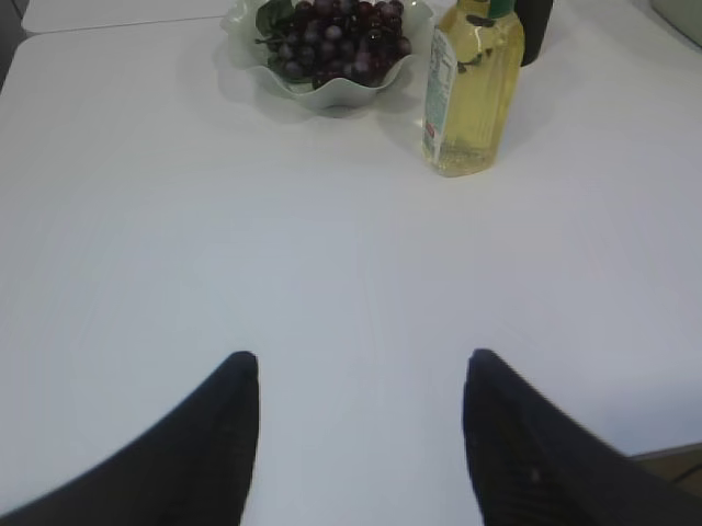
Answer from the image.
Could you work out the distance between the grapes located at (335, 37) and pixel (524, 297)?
337 mm
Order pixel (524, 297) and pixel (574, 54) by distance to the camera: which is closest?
pixel (524, 297)
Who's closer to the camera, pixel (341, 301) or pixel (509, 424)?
pixel (509, 424)
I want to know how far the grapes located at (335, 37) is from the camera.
570 mm
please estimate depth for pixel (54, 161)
508 mm
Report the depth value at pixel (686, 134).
531 mm
